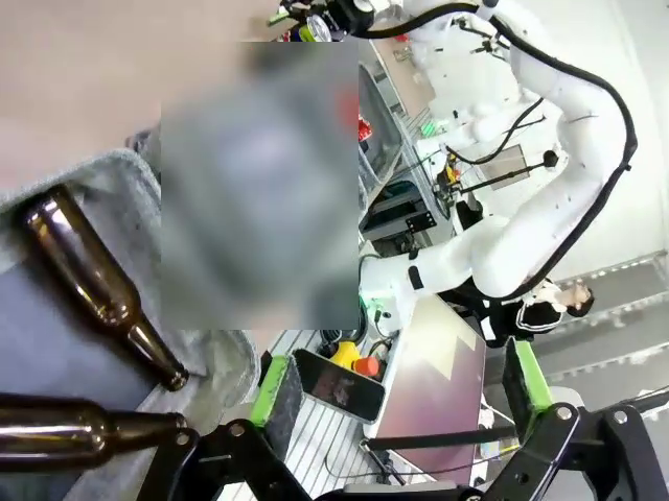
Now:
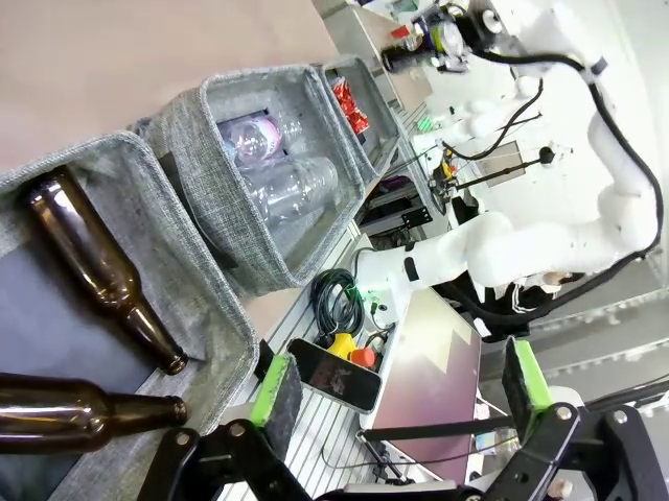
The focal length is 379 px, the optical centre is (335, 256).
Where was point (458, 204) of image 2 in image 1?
[462, 208]
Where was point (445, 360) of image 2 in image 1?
[449, 367]
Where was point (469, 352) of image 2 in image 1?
[474, 358]
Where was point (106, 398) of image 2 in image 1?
[106, 416]
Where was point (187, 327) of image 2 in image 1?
[188, 343]
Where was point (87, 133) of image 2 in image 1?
[85, 148]
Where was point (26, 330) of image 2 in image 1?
[26, 348]
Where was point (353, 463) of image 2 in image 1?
[357, 472]
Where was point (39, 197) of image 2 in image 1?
[35, 216]
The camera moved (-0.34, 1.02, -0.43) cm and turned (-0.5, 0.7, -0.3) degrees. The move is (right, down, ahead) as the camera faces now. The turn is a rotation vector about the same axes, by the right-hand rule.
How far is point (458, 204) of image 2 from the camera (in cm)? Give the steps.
Match in image 1: (462, 208)
Lens distortion: small
Corrected for the turn = (462, 208) rotated by (0.5, -0.7, 0.3) degrees = (457, 205)
Shift in x = 457 - 458 = -1 px, too small to triangulate
Depth by eye: about 208.0 cm
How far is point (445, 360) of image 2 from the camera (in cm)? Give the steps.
Match in image 1: (449, 367)
Lens distortion: too large to triangulate
Depth by eye: about 104.3 cm
